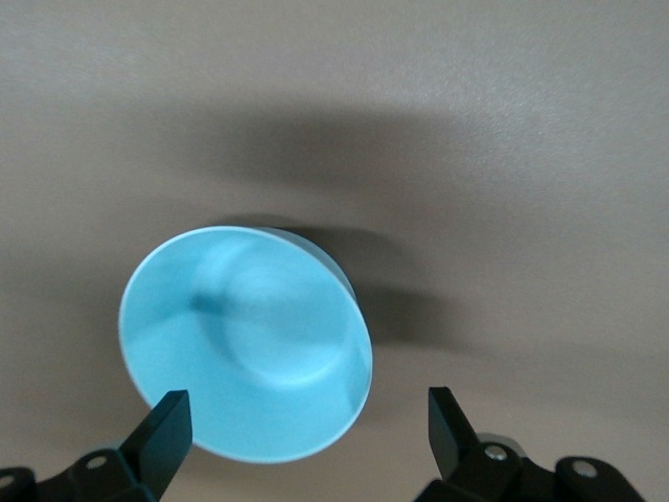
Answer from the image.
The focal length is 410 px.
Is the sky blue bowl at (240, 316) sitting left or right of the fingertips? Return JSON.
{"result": "left"}
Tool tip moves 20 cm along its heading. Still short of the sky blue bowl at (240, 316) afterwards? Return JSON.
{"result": false}
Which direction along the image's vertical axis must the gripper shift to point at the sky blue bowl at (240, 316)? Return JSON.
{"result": "up"}
